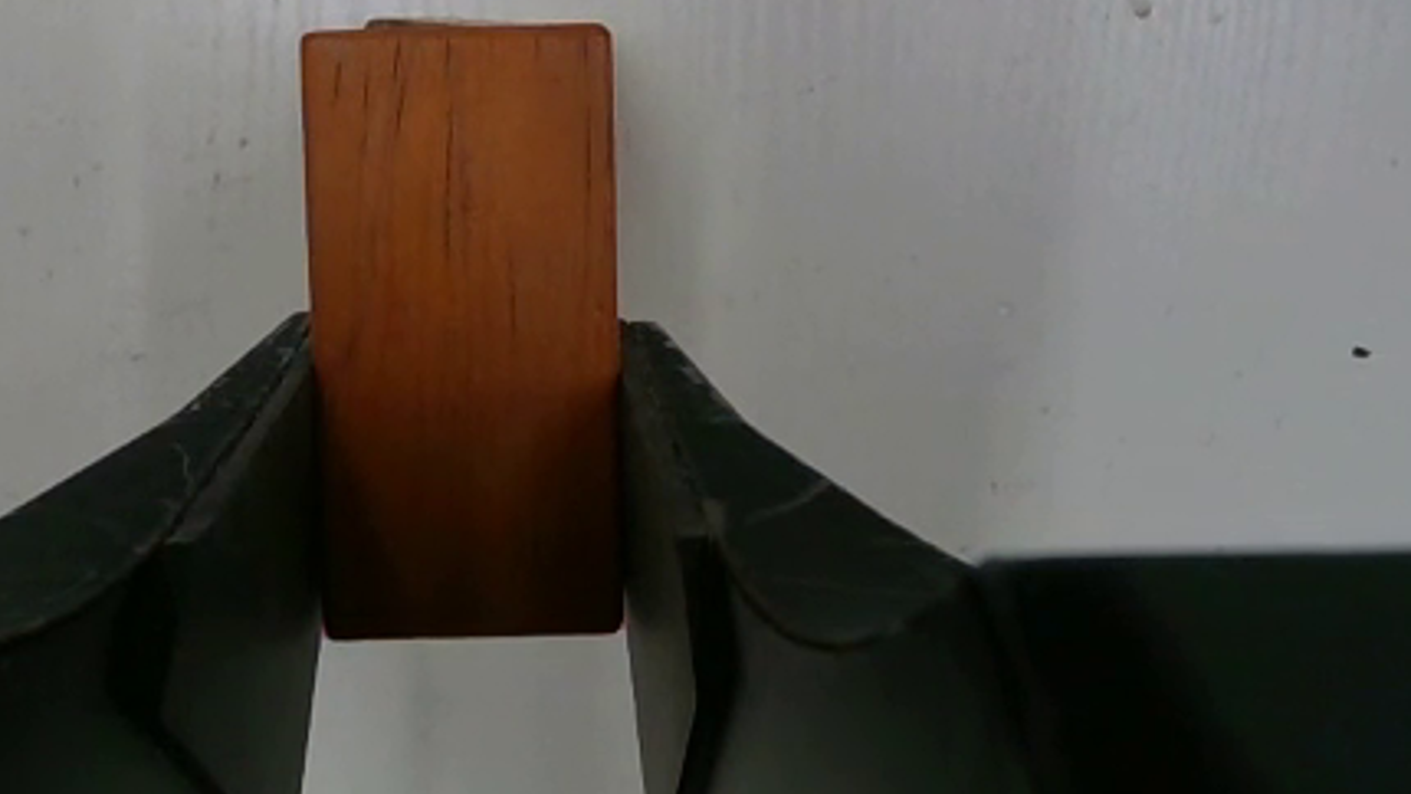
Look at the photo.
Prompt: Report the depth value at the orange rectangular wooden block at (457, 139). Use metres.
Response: The depth is 0.122 m.

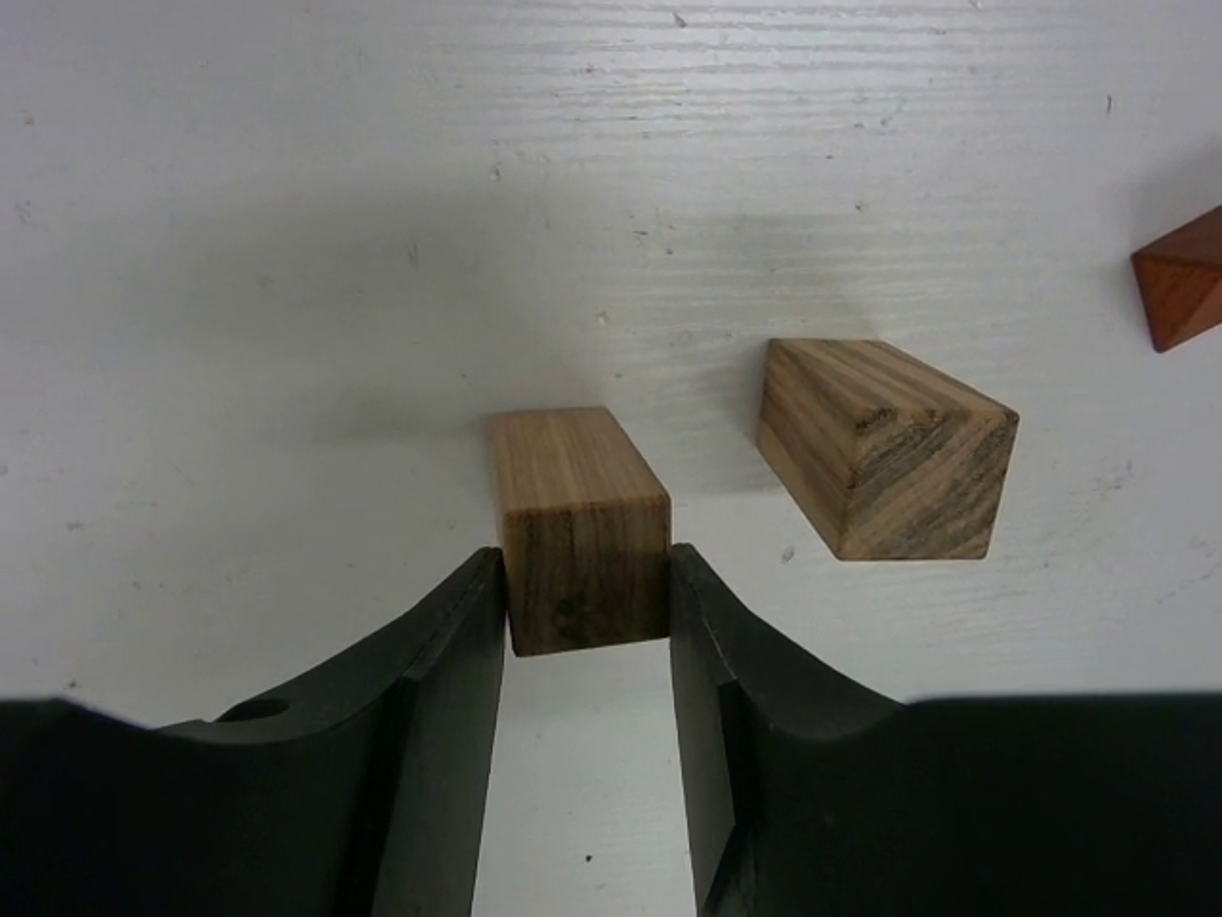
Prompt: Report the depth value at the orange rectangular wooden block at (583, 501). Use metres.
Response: The depth is 0.128 m.

